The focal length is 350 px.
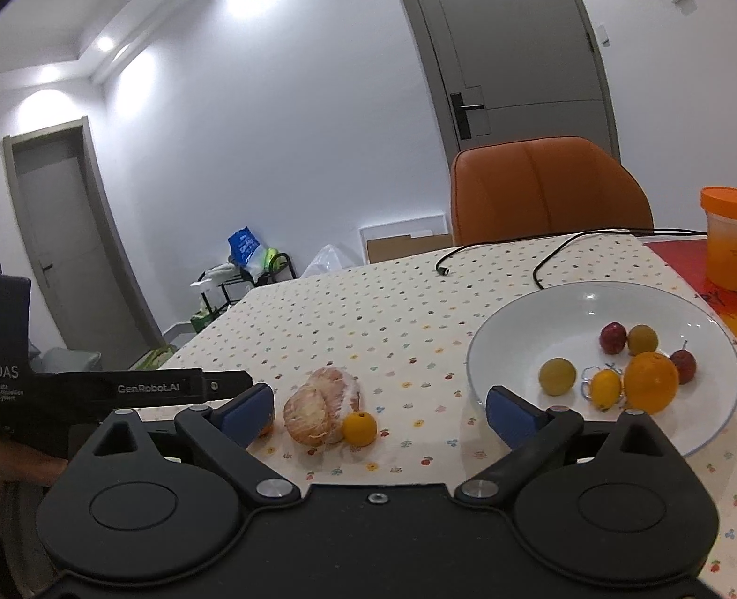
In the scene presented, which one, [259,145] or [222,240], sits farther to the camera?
[222,240]

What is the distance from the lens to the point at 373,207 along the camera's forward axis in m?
1.770

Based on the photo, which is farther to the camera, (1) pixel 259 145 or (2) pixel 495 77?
(1) pixel 259 145

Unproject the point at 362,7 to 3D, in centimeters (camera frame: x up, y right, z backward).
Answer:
(144.4, -4.4, -129.4)

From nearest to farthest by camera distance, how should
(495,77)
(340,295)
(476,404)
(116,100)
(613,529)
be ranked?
(613,529), (476,404), (340,295), (495,77), (116,100)

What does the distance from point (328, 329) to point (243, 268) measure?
5.404 feet

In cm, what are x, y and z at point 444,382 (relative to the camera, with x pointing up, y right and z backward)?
(-6.7, 6.1, -27.6)

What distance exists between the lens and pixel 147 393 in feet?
0.516

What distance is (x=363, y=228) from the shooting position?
1815 millimetres

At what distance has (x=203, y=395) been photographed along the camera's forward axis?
0.187 metres

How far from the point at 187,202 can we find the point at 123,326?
3.702 ft

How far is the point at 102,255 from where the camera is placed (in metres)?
2.114

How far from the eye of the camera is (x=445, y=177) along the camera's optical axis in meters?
1.607

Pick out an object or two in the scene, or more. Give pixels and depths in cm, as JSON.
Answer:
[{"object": "pomelo", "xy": [321, 406], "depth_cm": 25.2}, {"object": "white plate", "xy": [517, 332], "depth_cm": 26.9}, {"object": "small orange", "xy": [360, 429], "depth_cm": 23.3}]

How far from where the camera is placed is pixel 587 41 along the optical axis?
1.060 meters

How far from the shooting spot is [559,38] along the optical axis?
1110 millimetres

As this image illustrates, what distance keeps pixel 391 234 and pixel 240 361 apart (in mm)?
1454

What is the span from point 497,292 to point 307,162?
1.611 m
